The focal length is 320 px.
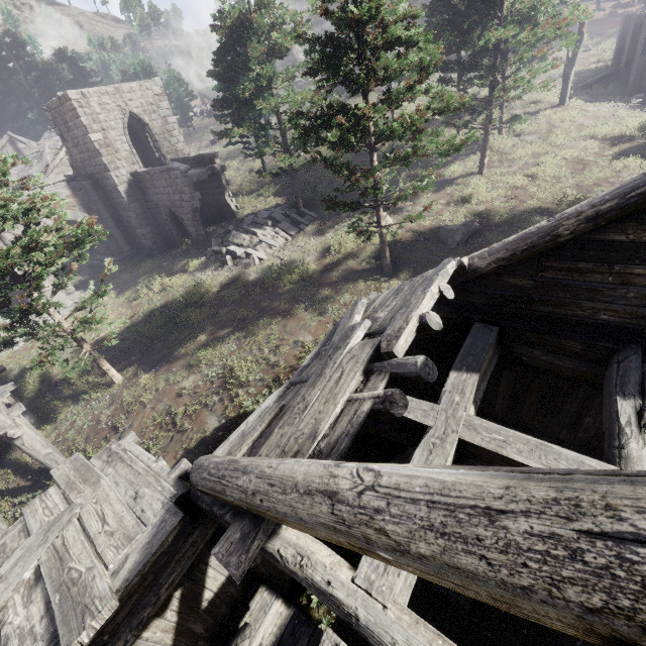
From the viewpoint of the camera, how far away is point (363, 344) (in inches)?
175

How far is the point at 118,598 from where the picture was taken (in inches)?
136

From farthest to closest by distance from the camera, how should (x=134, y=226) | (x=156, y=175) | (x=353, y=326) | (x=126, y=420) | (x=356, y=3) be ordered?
(x=134, y=226), (x=156, y=175), (x=126, y=420), (x=356, y=3), (x=353, y=326)

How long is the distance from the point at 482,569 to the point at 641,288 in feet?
16.8

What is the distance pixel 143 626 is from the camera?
3.73m

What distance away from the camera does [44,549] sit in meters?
4.13

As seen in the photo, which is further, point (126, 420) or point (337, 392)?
point (126, 420)

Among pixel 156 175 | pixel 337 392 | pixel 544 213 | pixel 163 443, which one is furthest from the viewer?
pixel 156 175

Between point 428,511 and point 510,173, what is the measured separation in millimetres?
21455

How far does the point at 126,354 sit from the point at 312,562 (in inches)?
595

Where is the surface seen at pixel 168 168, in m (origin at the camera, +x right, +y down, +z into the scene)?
(-8.82, -8.82, 18.39)

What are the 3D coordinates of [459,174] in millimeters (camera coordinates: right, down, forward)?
(8125, -8844, 19188)

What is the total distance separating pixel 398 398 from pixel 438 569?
217 centimetres

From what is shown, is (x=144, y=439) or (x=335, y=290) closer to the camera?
(x=144, y=439)

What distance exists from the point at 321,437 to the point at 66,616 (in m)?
3.08

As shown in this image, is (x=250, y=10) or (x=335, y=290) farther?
(x=250, y=10)

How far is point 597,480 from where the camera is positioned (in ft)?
3.25

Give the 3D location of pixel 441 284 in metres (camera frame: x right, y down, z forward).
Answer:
(1.77, -0.58, 4.82)

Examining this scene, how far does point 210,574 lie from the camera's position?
4.74 meters

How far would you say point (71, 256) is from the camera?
1184cm

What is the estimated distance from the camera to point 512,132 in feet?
67.1

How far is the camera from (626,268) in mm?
4340

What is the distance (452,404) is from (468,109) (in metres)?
17.1
